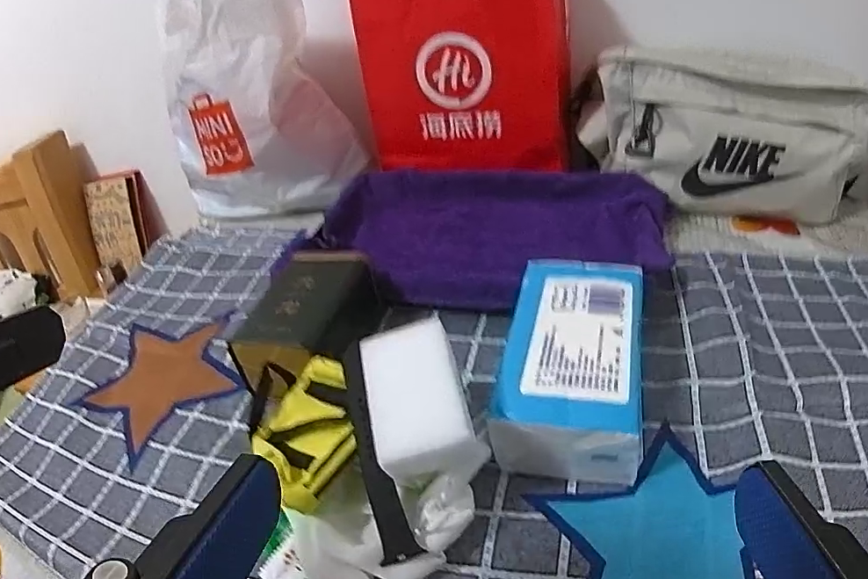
Can you estimate how wide the white sponge block at column 420, row 420 actually is? Report lengths in mm. Just the number.
Answer:
53
Does the blue tissue pack at column 567, row 400 surpass 50 millimetres in width? Answer yes or no.
Answer:
Yes
